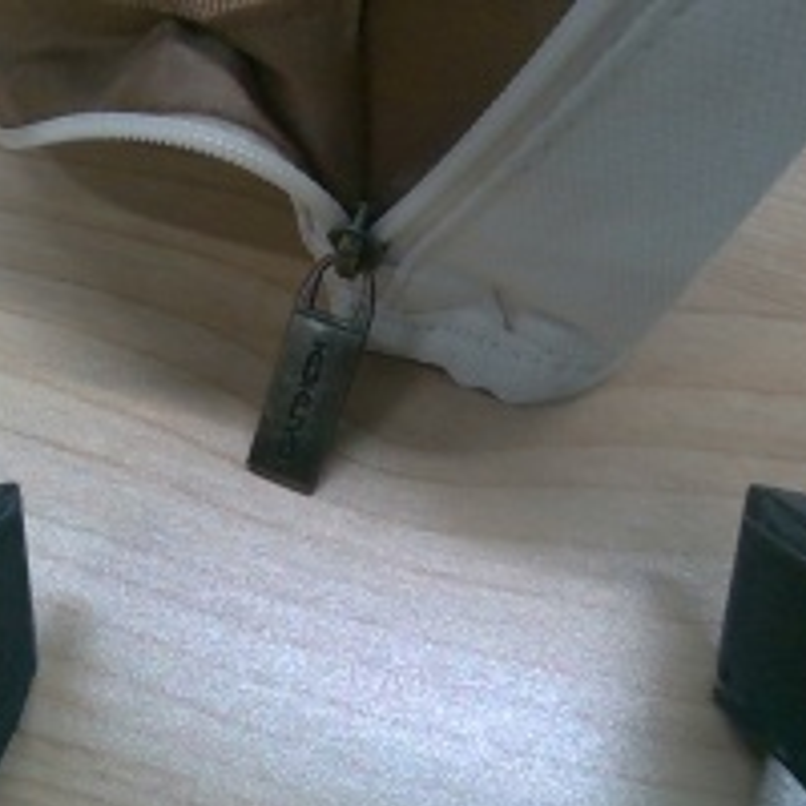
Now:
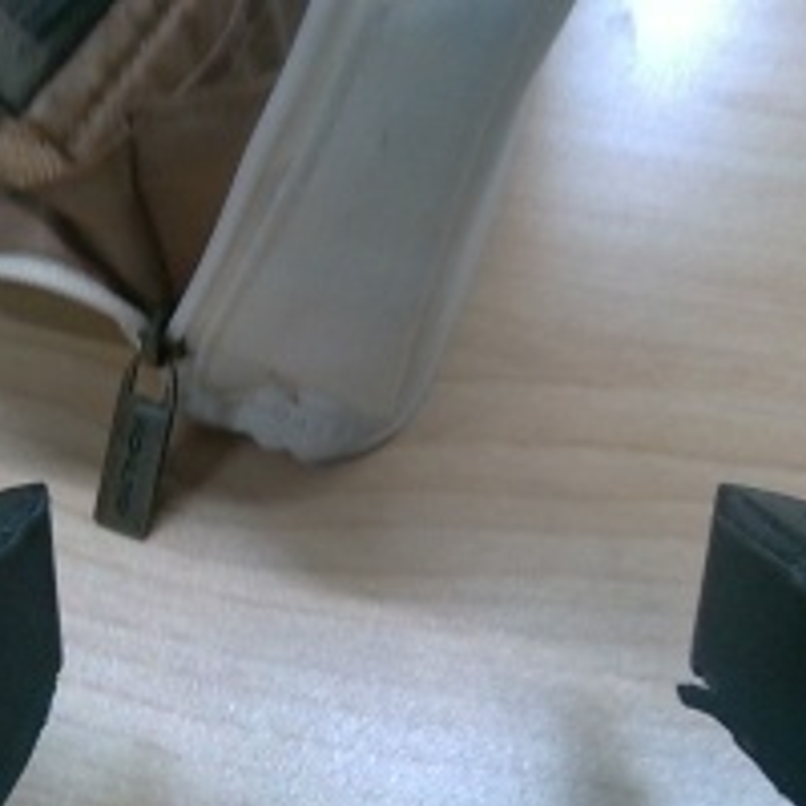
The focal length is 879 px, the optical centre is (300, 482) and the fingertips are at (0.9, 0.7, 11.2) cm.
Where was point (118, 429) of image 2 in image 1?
[289, 352]
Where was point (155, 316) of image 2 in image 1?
[356, 209]
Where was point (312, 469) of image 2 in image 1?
[513, 414]
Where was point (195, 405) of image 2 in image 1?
[378, 325]
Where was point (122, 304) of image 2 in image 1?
[316, 190]
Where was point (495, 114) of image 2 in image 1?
out of view
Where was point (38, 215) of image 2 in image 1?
[220, 60]
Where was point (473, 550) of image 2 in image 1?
[718, 522]
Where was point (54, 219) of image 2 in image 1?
[241, 67]
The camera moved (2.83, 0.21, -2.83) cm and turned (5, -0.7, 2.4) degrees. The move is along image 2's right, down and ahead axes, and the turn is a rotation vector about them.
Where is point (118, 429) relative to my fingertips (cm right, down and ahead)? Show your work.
Match in image 1: (289, 352)
Lens distortion: small
Without the rotation = (289, 352) rotated by (-5, 0.7, -2.4) degrees = (296, 430)
Shift in x = 296 − 118 = 178 px
Pixels from centre = 296 − 300 = -4 px
Depth = (focal length × move right − pixels from centre × move ahead) / shift = (879 × 2.83 − (-4) × (-2.83)) / 178 = (2487.57 − 11.32) / 178 = 2476.25 / 178 = 13.9 cm
Right of the camera = (x − centre x) × depth / focal length = (118 − 300) × 13.9 / 879 = -2.9 cm
Down from the camera = (y − centre y) × depth / focal length = (429 − 482) × 13.9 / 879 = -0.8 cm
Offset = (right, down, depth) − fingertips = (-2.9, -0.8, 13.9) − (0.9, 0.7, 11.2) = (-3.8, -1.5, 2.7) cm
Between the fingers? no
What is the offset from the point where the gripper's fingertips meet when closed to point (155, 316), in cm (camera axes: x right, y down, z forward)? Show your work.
Match in image 1: (356, 209)
Lens distortion: small
Without the rotation = (356, 209) rotated by (-5, 0.7, -2.4) degrees = (356, 289)
Shift in x = 356 − 155 = 201 px
Pixels from centre = 356 − 300 = 56 px
Depth = (focal length × move right − pixels from centre × move ahead) / shift = (879 × 2.83 − 56 × (-2.83)) / 201 = (2487.57 − (-158.48)) / 201 = 2646.05 / 201 = 13.2 cm
Right of the camera = (x − centre x) × depth / focal length = (155 − 300) × 13.2 / 879 = -2.2 cm
Down from the camera = (y − centre y) × depth / focal length = (316 − 482) × 13.2 / 879 = -2.5 cm
Offset = (right, down, depth) − fingertips = (-2.2, -2.5, 13.2) − (0.9, 0.7, 11.2) = (-3.1, -3.2, 2.0) cm
Between the fingers? no
